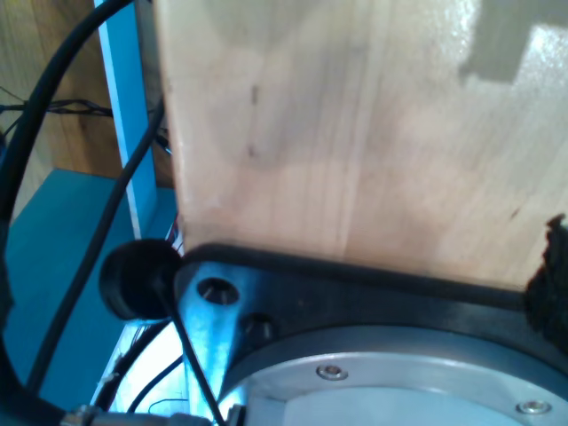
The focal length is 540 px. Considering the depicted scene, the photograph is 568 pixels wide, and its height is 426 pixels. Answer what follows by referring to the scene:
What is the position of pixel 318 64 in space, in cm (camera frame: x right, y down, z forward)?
(0.7, -3.0, 10.6)

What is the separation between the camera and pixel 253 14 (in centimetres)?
10.2

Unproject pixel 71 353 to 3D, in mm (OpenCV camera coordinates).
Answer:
(-423, 276, 1095)

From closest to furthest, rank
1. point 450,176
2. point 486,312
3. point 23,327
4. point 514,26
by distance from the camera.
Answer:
1. point 514,26
2. point 450,176
3. point 486,312
4. point 23,327

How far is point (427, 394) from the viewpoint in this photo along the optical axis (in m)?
0.142

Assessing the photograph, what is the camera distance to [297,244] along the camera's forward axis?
14.2 cm

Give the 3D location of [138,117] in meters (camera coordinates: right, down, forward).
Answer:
(-0.315, -0.216, 1.186)

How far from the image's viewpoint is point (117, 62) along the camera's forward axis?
105.1 cm

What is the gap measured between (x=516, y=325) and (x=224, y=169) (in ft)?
0.279

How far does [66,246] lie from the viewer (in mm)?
1218

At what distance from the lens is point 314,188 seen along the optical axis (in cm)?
12.8

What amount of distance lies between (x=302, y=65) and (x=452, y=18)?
2.9 cm

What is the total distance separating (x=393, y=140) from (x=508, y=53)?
0.027 metres

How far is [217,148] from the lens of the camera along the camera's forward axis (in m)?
0.124

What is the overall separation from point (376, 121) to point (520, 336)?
0.073 m

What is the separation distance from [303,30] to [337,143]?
26 mm

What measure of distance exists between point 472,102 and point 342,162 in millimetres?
30

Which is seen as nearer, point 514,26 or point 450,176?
point 514,26

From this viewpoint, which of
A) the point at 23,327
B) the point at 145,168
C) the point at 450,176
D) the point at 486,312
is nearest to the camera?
the point at 450,176

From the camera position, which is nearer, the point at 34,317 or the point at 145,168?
the point at 34,317

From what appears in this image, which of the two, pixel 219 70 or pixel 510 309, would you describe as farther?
pixel 510 309

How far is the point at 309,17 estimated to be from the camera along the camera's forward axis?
0.100m

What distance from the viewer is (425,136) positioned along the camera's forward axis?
0.371ft
